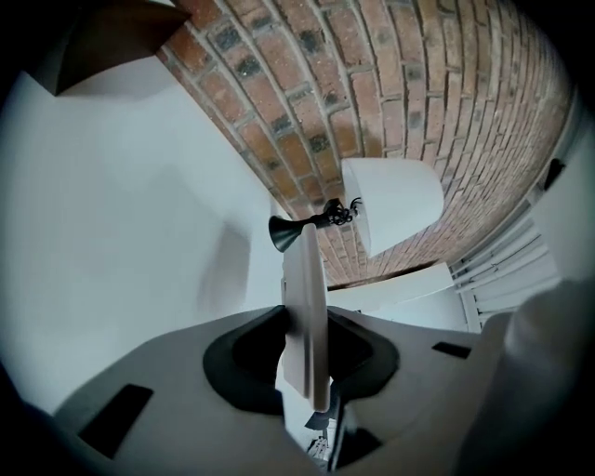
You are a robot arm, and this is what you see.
### Length of the straight line joining pixel (342, 300) and pixel (306, 211)? Use centimetres.
127.5 cm

### How far from the camera would you say pixel (342, 300) is? Use centimetres.
138.8 cm

### Tell me the distance between the camera and pixel (232, 158). Use centimetres.
25.4 cm

### As seen in the photo, which lies farther from the camera: pixel (191, 268) or pixel (306, 211)?
pixel (306, 211)

### What depth does the camera see pixel (389, 166) at? Use centimetres.
20.3 cm

### Is pixel (344, 178) further back in the scene than pixel (264, 257)?
yes

